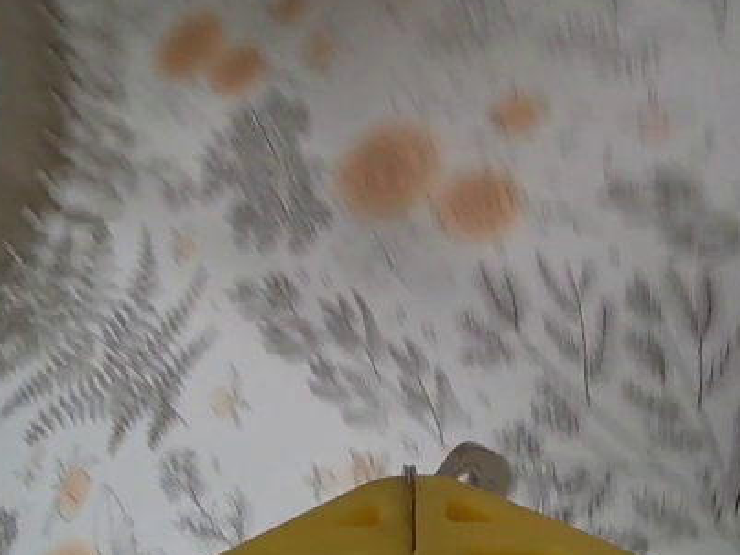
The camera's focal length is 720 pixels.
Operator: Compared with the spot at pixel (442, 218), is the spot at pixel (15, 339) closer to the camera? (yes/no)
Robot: No
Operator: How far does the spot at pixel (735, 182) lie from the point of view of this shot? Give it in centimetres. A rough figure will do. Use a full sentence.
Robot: In this image, the depth of the spot at pixel (735, 182) is roughly 21 cm.
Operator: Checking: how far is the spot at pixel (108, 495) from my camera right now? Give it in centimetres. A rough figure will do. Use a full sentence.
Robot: The z-distance from the camera to the spot at pixel (108, 495) is 27 cm.
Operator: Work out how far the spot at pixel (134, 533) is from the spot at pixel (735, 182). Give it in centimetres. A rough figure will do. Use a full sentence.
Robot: The actual distance between the spot at pixel (134, 533) and the spot at pixel (735, 182) is close to 23 cm.
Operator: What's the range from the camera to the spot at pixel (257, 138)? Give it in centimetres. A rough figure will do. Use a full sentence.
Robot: Looking through the camera, the spot at pixel (257, 138) is about 31 cm away.
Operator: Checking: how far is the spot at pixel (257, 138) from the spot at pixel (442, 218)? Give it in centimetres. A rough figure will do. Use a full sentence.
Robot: The vector from the spot at pixel (257, 138) to the spot at pixel (442, 218) has a length of 10 cm.
